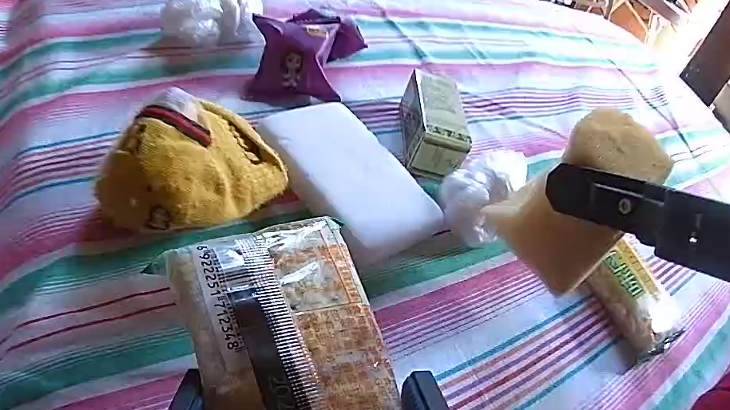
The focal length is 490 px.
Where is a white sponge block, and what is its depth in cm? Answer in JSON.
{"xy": [343, 174], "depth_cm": 24.2}
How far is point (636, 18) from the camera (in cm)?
157.0
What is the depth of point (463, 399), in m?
0.201
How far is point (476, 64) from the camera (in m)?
0.390
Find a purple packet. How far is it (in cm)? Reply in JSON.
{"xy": [299, 48], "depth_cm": 28.1}
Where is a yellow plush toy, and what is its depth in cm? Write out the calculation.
Position in the image: (188, 163)
Edge pixels: (131, 122), (224, 222)
Span in pixels = √((224 - 131)² + (222 - 122)²) = 137 px
Actual span ≈ 5.6 cm
Depth = focal length × actual span / span in pixels = 490 × 5.6 / 137 = 20.0 cm
